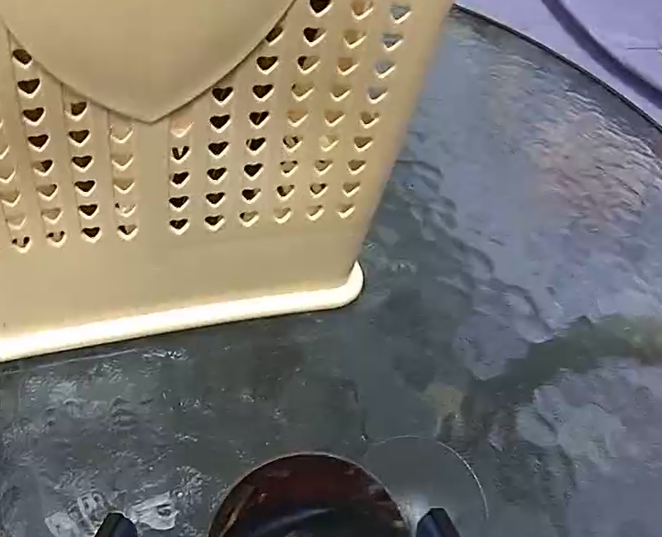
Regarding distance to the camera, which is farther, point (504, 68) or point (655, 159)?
point (504, 68)

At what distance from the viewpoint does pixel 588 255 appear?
238 millimetres

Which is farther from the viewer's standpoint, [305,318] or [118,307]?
[305,318]

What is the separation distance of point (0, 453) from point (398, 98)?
133 mm

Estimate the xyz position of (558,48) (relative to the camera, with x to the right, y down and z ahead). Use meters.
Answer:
(0.296, -0.297, 0.657)

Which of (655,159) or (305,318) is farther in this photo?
(655,159)

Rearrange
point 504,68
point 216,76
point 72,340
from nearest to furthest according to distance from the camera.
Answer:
point 216,76
point 72,340
point 504,68

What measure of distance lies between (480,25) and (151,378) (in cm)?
46.1

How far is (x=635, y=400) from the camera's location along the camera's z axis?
0.593 feet

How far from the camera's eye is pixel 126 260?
13.6 centimetres

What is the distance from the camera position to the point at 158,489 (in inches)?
4.94

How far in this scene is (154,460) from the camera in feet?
0.430

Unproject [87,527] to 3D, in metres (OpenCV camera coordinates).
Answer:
(-0.058, 0.060, 0.114)

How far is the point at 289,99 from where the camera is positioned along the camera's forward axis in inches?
4.75

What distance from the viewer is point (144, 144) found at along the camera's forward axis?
0.374 ft

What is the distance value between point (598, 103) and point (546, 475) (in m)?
0.352

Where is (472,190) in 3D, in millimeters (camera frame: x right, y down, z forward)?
(65, -37, 253)

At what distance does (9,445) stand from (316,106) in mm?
114

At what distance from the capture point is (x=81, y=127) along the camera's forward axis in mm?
105

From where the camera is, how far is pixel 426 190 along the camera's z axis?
0.244m

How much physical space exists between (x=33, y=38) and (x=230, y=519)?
101 mm

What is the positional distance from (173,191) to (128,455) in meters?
0.067

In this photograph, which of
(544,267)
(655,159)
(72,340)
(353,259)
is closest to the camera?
(72,340)
